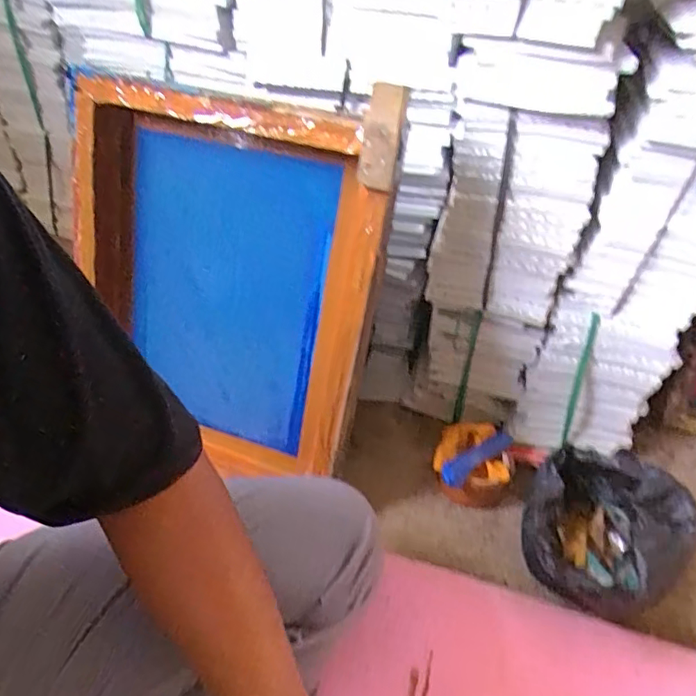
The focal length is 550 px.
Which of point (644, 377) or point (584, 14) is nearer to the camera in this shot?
point (584, 14)

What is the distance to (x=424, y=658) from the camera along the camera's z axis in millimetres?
571

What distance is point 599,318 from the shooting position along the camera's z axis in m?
0.68

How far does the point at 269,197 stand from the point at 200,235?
0.376ft

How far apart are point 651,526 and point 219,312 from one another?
0.54 meters

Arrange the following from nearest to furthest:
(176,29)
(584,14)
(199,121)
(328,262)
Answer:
(584,14) → (199,121) → (328,262) → (176,29)

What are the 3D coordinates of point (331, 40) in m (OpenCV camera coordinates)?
(-0.020, -0.379, 0.675)

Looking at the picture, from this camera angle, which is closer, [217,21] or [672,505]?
[672,505]

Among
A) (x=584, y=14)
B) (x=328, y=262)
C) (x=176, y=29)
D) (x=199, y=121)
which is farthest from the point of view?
(x=176, y=29)

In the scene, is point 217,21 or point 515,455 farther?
point 515,455

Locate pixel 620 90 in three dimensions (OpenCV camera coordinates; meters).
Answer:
(0.253, -0.239, 0.509)

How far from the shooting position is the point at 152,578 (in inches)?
14.75

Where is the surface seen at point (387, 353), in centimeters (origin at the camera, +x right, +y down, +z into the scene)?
(6.5, 0.9, 90.1)

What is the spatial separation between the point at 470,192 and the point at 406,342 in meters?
0.31

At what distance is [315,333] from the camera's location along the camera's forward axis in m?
0.67

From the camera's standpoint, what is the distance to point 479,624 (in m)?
0.59

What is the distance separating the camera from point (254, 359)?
2.312 feet

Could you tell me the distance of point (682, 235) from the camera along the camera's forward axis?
58.4 centimetres

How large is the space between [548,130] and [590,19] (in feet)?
0.40

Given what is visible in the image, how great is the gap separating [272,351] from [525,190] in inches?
13.88

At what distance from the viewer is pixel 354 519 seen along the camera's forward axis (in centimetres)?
51.5

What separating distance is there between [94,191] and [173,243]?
0.339 feet

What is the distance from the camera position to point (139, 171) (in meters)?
0.62
